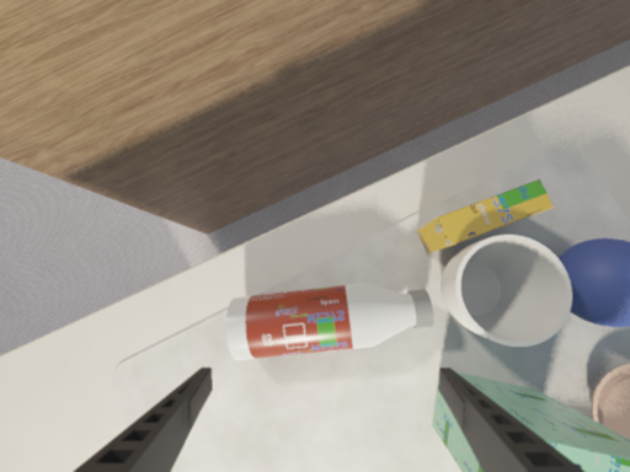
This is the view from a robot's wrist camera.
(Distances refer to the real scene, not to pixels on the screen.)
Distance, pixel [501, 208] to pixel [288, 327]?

~17.9 centimetres

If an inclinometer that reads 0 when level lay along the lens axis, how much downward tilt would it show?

~80°

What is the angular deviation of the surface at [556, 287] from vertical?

~1°

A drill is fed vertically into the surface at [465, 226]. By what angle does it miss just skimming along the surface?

~90°

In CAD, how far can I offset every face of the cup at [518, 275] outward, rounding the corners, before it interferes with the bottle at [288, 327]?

~1.0 centimetres

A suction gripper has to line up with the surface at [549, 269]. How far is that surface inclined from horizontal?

~89°

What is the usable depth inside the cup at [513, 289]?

~6.3 centimetres

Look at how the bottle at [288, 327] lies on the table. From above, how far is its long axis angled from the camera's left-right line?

~6°

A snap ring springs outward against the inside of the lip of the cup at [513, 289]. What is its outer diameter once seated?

~6.7 centimetres

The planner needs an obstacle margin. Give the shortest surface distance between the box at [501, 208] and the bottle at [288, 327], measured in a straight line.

~3.3 centimetres

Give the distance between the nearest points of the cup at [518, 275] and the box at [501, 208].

~0.4 centimetres

